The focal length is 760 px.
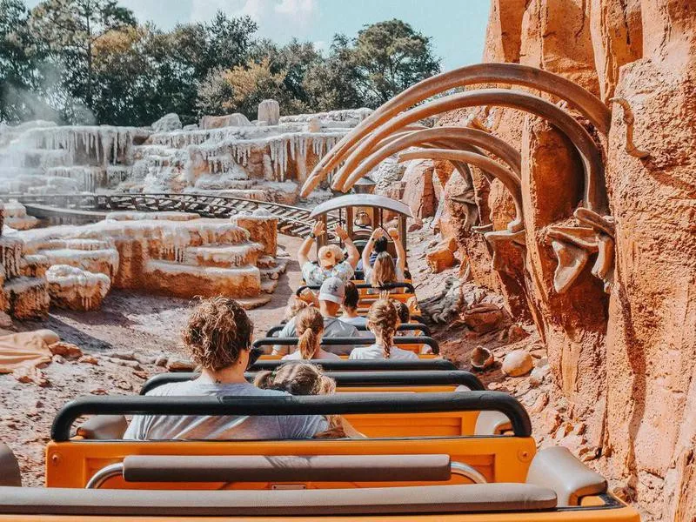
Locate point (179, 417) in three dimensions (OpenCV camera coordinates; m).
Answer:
(-0.52, 0.48, 2.33)

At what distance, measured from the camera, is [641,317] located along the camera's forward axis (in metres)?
4.38

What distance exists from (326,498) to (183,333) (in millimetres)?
1123

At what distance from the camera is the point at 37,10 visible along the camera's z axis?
41219mm

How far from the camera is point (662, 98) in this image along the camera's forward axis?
13.1 feet

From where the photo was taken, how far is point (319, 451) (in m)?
2.11

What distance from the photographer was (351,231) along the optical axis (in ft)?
44.4

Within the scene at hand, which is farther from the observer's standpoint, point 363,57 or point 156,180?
point 363,57

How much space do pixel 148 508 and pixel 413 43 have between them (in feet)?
138

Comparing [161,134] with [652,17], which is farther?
[161,134]

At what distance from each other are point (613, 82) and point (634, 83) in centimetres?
92

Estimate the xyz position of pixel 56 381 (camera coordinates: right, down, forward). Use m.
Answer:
(-3.15, 1.30, 8.18)

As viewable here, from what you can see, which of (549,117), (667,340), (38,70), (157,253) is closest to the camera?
(667,340)

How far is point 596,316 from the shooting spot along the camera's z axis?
5926 mm

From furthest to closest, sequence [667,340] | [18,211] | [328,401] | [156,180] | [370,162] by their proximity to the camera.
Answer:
[156,180], [18,211], [370,162], [667,340], [328,401]

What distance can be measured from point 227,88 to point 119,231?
2655 centimetres

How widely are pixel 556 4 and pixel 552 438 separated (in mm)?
3922

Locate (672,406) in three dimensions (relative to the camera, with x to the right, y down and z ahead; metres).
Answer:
(1.74, 0.78, 4.06)

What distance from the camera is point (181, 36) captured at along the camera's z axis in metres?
42.5

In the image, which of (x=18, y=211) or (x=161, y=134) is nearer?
(x=18, y=211)

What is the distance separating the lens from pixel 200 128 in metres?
32.4

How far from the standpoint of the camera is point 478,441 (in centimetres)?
222

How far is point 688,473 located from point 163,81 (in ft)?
136
